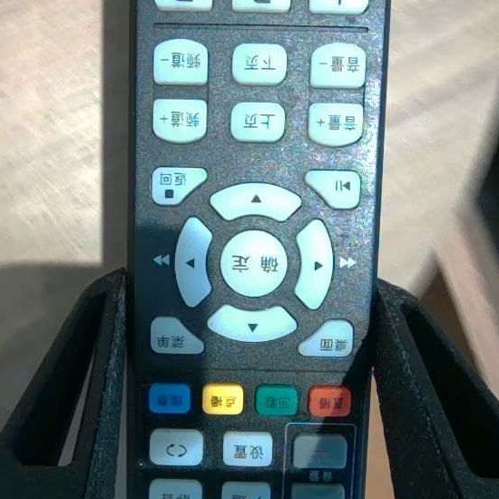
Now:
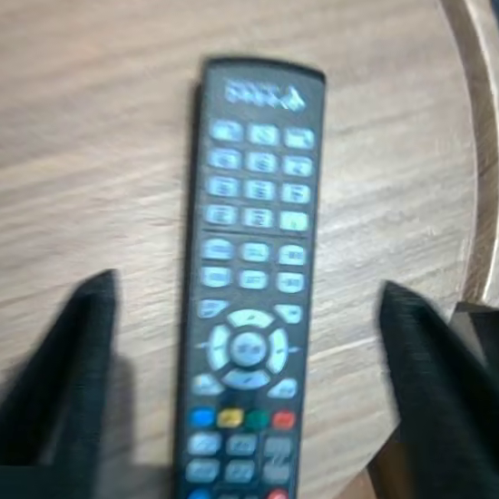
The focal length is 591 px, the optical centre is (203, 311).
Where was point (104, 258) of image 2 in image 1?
out of view
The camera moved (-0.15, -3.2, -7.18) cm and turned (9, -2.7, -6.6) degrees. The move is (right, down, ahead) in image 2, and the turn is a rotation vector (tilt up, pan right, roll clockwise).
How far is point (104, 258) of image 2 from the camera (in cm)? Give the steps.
Same point in image 1: out of view, so can't triangulate
Estimated depth ≈ 25.4 cm
